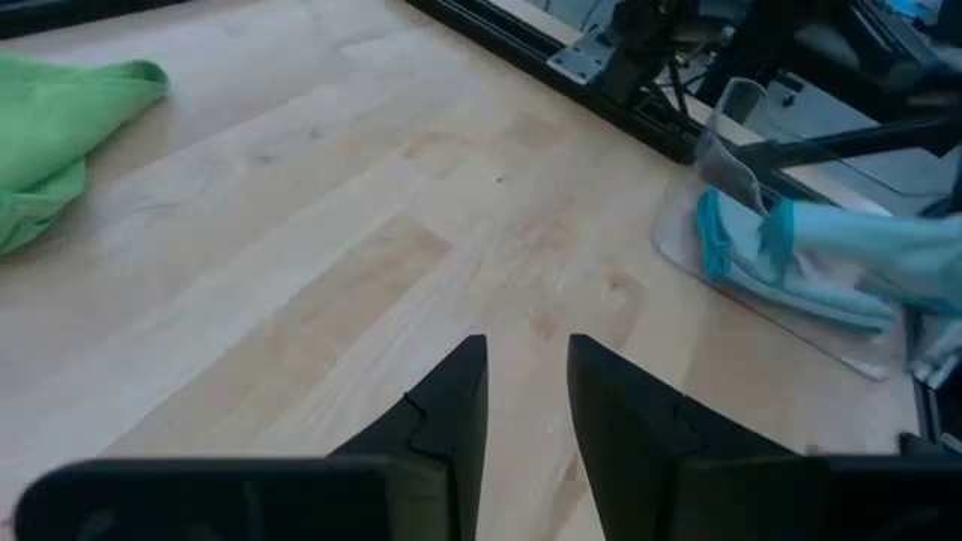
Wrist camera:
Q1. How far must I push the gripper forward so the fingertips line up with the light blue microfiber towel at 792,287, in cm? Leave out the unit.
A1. 29.0

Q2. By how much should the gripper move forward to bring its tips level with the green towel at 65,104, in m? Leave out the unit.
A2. 0.212

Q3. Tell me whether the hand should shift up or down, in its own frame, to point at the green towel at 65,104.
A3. up

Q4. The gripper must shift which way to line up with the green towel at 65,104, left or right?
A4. left

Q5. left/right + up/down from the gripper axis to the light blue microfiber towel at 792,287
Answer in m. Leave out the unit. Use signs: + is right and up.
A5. (0.253, -0.097)

